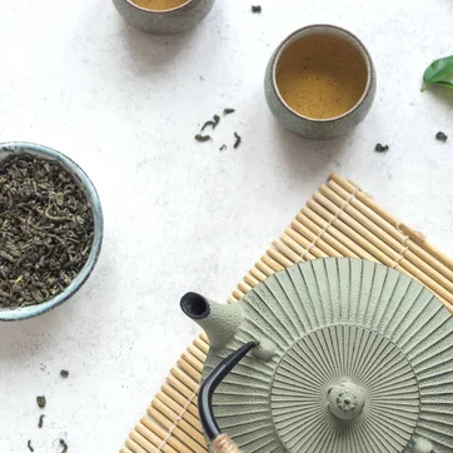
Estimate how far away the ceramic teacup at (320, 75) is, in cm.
96.1
